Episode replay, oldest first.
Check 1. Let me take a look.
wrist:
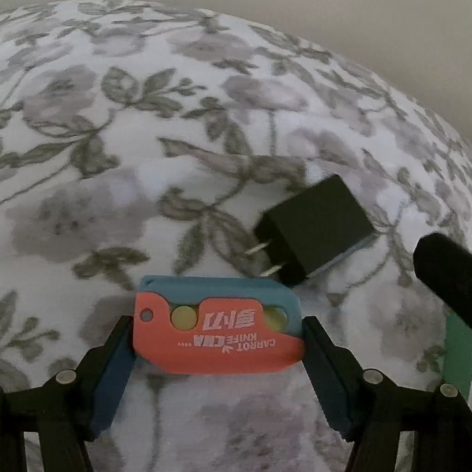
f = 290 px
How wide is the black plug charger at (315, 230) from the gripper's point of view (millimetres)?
38 mm
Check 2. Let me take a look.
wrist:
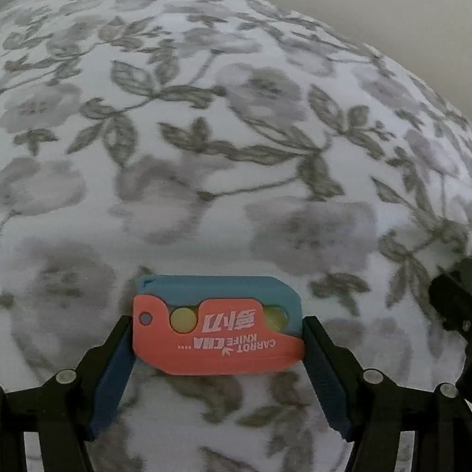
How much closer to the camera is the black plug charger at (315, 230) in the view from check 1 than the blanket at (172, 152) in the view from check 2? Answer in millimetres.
28 mm
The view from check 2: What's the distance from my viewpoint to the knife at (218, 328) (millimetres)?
108 mm
